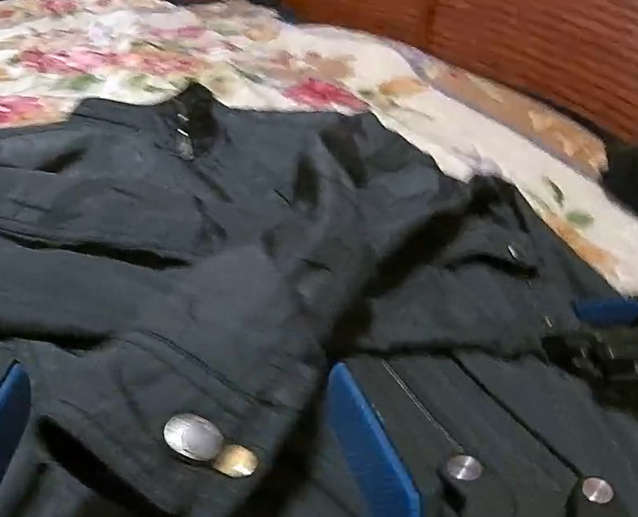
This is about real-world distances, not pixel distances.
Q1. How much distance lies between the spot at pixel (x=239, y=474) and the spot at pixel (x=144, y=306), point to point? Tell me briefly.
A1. 133 millimetres or so.

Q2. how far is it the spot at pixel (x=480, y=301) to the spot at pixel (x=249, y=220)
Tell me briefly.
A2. Around 171 millimetres.

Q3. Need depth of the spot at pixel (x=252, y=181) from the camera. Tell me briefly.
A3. Depth: 448 millimetres.

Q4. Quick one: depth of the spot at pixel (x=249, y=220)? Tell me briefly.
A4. Maybe 360 millimetres.

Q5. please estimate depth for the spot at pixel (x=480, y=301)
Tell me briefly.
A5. Close to 326 millimetres.

